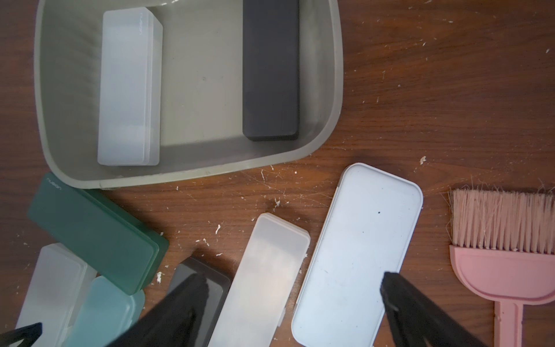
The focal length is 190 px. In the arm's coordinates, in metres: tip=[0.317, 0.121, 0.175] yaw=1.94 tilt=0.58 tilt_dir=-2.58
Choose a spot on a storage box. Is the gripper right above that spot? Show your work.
Storage box: pixel (205, 147)
Spot straight below the gripper: (298, 234)
Offset right in the image ≈ -0.130 m
Offset up in the image ≈ 0.102 m
Image right, in the arm's axes = (cos(yaw), sin(yaw)) = (cos(1.94), sin(1.94)) = (-0.361, 0.933)
Image up, in the arm's axes = (-sin(yaw), cos(yaw)) = (-0.933, -0.361)
Move = offset right · image right + offset up · image up = -0.130 · (-0.361, 0.933) + 0.102 · (-0.933, -0.361) = (-0.048, -0.158) m
Target = tip + move = (0.317, 0.121) + (-0.048, -0.158) = (0.269, -0.037) m
Distance to move = √((-0.048)² + (-0.158)²) = 0.165 m
Lined up (within 0.02 m)? 0.165 ≥ 0.02, so no
